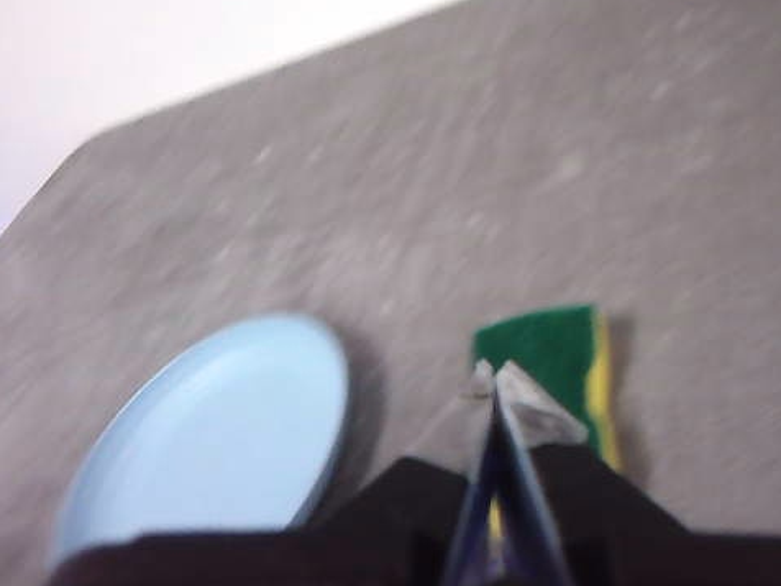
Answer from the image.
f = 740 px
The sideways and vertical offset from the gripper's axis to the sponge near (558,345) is 3 cm right and 10 cm down.
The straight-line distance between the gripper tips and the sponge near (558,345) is 22 cm.
